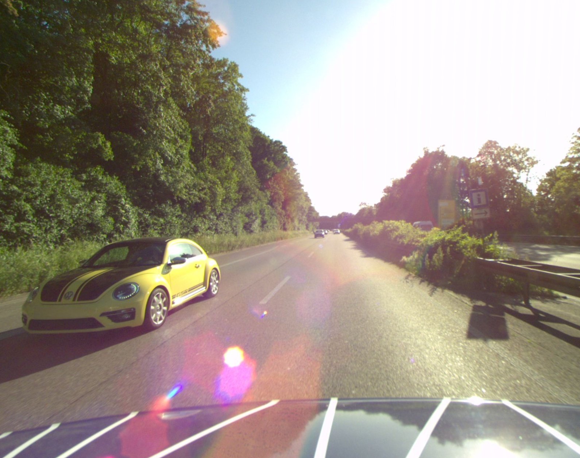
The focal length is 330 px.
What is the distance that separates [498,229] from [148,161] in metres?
37.0

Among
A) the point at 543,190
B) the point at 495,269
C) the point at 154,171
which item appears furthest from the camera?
the point at 543,190

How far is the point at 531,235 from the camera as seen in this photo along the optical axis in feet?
97.6

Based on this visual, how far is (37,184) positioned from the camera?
558 inches

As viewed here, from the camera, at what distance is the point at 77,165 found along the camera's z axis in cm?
1929

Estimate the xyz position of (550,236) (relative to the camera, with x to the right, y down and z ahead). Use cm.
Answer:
(2370, 67, 2711)

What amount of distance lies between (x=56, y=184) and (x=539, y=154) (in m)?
56.8

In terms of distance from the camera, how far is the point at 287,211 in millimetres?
78963

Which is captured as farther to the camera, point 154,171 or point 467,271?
point 154,171

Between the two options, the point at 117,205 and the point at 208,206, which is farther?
the point at 208,206

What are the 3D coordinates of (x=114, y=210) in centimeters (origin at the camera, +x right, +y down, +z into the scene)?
(-878, -95, 1859)

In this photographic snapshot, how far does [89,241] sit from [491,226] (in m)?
41.7

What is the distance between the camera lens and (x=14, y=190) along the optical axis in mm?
13411

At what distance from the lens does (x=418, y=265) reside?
1202 centimetres

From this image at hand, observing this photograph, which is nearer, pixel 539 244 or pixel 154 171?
pixel 154 171

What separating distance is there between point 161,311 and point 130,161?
1907 cm

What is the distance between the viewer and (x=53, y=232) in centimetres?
1464

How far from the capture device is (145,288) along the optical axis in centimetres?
565

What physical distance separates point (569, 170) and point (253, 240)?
5212cm

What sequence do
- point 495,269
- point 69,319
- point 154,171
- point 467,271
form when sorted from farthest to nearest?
point 154,171 > point 467,271 > point 495,269 > point 69,319

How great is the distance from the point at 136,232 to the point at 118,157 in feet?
17.8

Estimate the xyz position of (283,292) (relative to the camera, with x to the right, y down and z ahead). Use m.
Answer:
(-0.09, 1.71, 9.12)

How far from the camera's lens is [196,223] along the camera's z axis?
2757cm
